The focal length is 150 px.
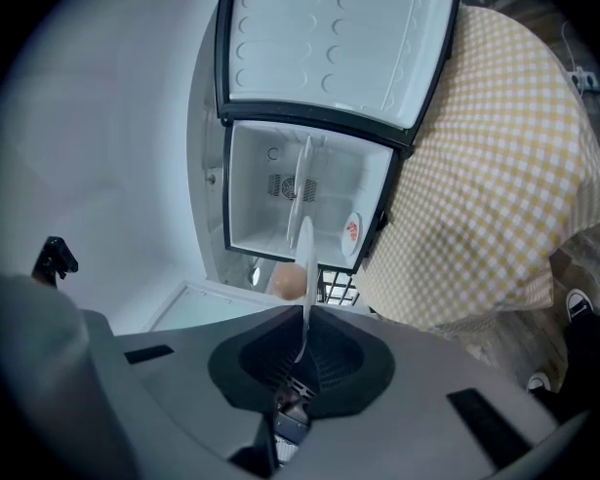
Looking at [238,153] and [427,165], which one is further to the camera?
[238,153]

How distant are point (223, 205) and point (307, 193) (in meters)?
0.320

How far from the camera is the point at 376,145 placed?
0.986 feet

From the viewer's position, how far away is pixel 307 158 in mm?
378

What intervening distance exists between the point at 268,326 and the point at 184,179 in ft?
5.423

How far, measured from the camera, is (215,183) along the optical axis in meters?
2.655

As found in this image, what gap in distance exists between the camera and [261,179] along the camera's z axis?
55.7 centimetres

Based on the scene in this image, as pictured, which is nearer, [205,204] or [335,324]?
[335,324]

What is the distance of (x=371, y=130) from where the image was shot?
0.247 meters

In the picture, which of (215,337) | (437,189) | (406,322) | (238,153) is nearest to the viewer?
(215,337)

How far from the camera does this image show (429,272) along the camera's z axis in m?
0.215

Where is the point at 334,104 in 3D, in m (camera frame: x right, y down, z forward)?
(0.063, -0.257, 0.217)

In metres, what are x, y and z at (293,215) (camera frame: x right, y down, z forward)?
(-0.021, -0.076, 0.443)

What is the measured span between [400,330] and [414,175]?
368mm

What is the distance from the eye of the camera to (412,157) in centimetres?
28.2

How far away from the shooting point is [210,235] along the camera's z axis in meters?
1.665

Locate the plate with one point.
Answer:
(305, 273)

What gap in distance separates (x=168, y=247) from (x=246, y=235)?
1943 mm
